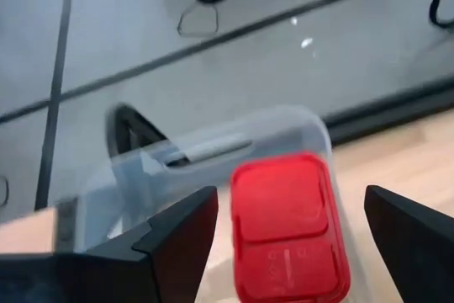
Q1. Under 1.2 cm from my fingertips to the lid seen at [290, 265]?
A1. no

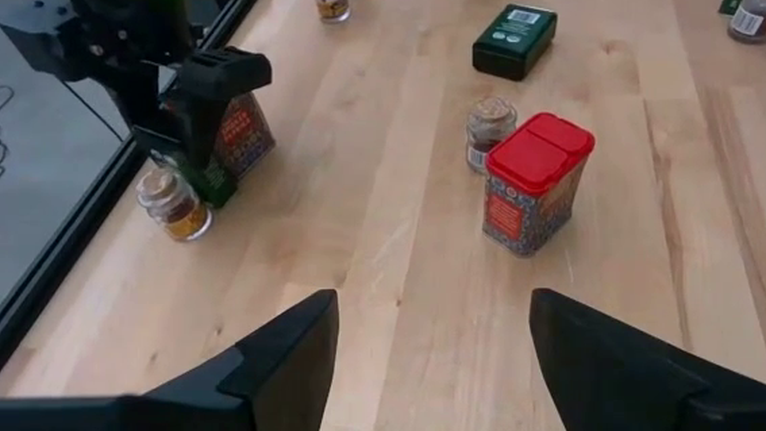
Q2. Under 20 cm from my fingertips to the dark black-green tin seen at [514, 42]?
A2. no

